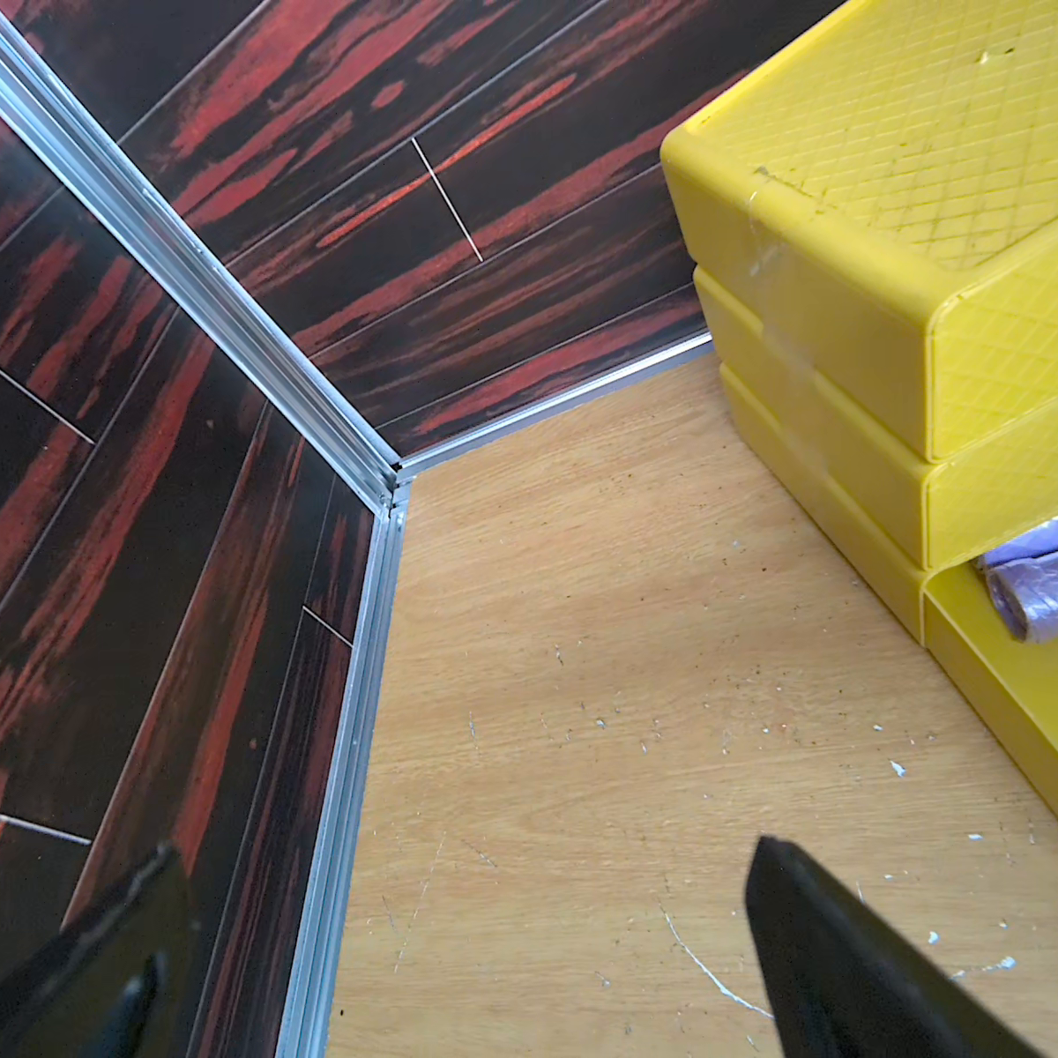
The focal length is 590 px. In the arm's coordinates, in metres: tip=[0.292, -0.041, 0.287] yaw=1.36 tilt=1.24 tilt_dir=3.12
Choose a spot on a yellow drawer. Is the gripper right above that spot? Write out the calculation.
Yellow drawer: pixel (954, 189)
Spot straight below the gripper: (749, 1019)
Offset right in the picture ≈ 0.160 m
Offset up in the picture ≈ 0.193 m
Picture right, in the arm's axes = (cos(yaw), sin(yaw)) = (cos(1.36), sin(1.36)) = (0.209, 0.978)
Picture up, in the arm's axes = (-sin(yaw), cos(yaw)) = (-0.978, 0.209)
Move = offset right × picture right + offset up × picture up = 0.160 × (0.209, 0.978) + 0.193 × (-0.978, 0.209) = (-0.155, 0.197) m
Goal = tip + move = (0.292, -0.041) + (-0.155, 0.197) = (0.137, 0.156) m
Length of the move = √((-0.155)² + 0.197²) = 0.251 m
Lined up (within 0.02 m)? 0.251 ≥ 0.02, so no
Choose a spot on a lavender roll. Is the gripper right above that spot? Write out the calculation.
Lavender roll: pixel (1036, 600)
Spot straight below the gripper: (749, 1019)
Offset right in the picture ≈ 0.179 m
Offset up in the picture ≈ 0.139 m
Picture right, in the arm's axes = (cos(yaw), sin(yaw)) = (cos(1.36), sin(1.36)) = (0.209, 0.978)
Picture up, in the arm's axes = (-sin(yaw), cos(yaw)) = (-0.978, 0.209)
Move = offset right × picture right + offset up × picture up = 0.179 × (0.209, 0.978) + 0.139 × (-0.978, 0.209) = (-0.099, 0.204) m
Goal = tip + move = (0.292, -0.041) + (-0.099, 0.204) = (0.193, 0.163) m
Length of the move = √((-0.099)² + 0.204²) = 0.227 m
Lined up (within 0.02 m)? 0.227 ≥ 0.02, so no
